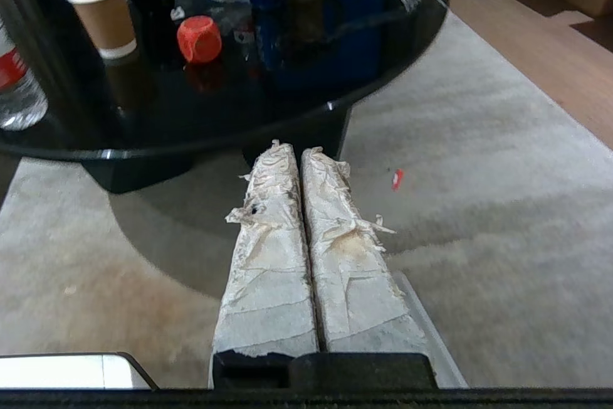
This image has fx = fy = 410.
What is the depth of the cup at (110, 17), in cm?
59.3
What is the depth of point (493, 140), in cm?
100.6
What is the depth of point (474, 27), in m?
1.424
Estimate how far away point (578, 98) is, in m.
1.107
